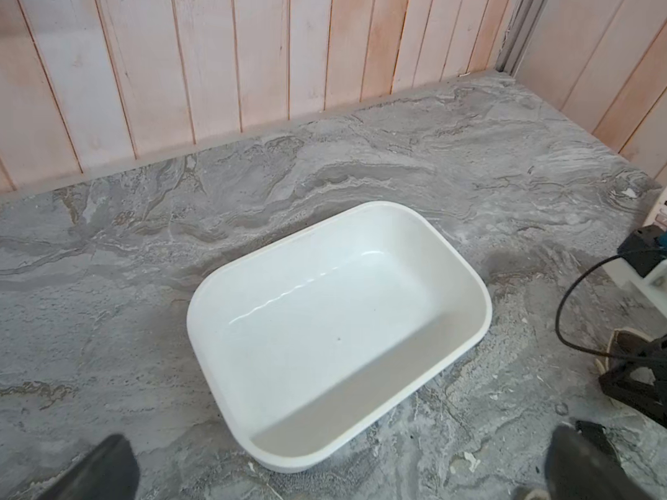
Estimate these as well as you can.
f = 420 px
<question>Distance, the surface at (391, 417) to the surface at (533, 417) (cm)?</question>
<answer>12.9 cm.</answer>
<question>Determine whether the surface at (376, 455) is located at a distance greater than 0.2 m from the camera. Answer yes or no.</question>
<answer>Yes.</answer>
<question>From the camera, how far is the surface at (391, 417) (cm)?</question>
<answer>36.6 cm.</answer>
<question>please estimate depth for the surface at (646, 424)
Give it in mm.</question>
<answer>388 mm.</answer>
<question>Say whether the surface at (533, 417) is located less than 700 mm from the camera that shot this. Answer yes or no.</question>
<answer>Yes.</answer>
